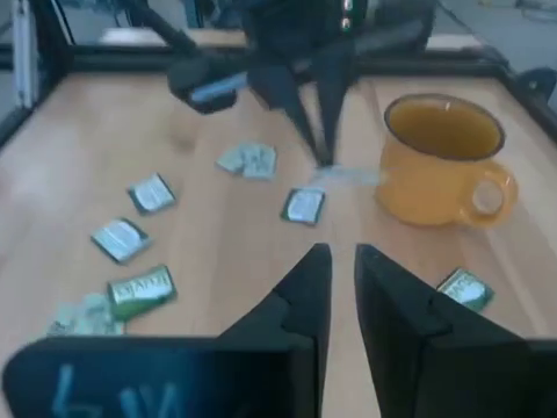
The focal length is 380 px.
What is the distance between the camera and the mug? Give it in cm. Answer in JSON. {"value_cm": 39.4}
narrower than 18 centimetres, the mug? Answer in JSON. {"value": true}
